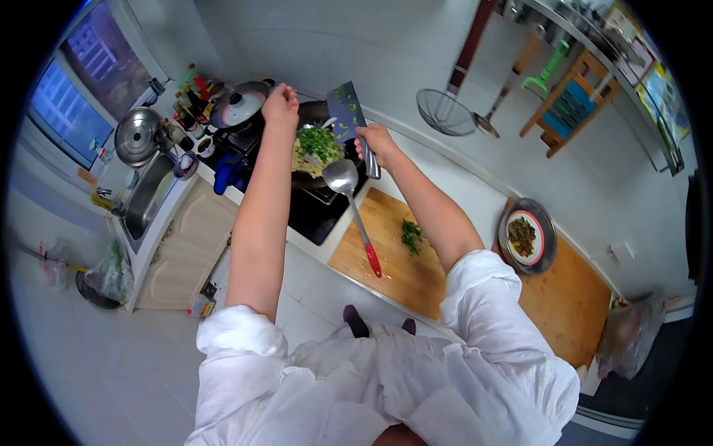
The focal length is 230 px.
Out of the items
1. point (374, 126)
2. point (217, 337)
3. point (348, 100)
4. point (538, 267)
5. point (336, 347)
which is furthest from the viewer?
point (538, 267)

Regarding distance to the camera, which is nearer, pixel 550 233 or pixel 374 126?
pixel 374 126

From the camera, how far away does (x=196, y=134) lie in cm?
83.2

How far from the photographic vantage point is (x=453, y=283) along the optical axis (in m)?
0.271

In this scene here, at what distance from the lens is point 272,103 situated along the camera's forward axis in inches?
13.17

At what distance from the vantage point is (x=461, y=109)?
0.432 m

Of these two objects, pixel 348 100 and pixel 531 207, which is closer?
pixel 348 100

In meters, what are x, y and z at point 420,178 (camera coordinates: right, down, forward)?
(0.114, -0.085, 0.380)

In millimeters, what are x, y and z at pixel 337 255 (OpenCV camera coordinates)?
(-54, 89, 712)

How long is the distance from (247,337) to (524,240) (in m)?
0.895

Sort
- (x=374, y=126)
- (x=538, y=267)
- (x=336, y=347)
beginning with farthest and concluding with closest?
(x=538, y=267)
(x=374, y=126)
(x=336, y=347)

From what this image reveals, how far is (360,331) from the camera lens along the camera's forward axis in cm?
42.6

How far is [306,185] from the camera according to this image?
2.362 feet

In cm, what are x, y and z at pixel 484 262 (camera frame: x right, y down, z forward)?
(16.5, 4.5, 25.7)

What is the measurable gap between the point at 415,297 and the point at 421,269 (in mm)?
88

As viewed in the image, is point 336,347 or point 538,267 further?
point 538,267

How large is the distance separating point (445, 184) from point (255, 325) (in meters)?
0.932

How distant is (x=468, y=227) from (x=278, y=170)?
297mm

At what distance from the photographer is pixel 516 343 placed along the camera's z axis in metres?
0.164

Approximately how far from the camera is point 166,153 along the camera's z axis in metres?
0.892

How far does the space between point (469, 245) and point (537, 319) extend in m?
0.713

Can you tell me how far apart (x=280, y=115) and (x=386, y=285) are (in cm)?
55.3

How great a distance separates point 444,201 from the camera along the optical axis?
1.145 ft
